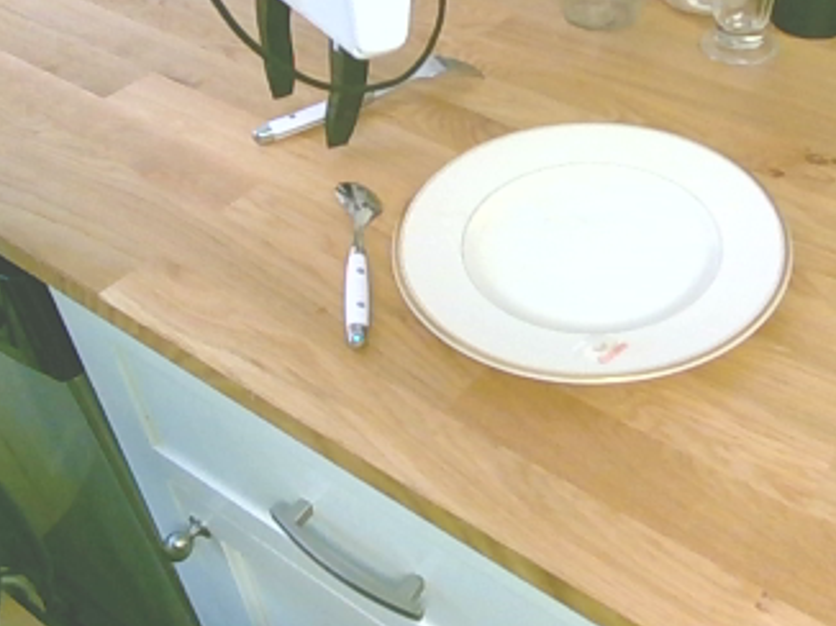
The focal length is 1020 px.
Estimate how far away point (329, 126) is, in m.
0.74
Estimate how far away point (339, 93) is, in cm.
71.9
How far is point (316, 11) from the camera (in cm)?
69.0
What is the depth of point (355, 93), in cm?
72.9
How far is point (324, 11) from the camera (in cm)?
68.2
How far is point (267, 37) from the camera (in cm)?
77.7
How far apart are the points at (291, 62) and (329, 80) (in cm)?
9.2
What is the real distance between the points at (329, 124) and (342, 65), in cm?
5.6
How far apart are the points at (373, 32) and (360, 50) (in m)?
0.02
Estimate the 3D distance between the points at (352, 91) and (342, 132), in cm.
3.7
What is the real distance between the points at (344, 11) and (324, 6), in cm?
2.7
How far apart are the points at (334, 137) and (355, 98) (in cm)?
3.4
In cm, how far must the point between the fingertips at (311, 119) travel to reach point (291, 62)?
5.0
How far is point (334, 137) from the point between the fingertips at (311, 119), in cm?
5.1
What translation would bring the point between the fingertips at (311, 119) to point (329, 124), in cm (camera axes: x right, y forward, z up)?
2.5, -4.5, -0.7
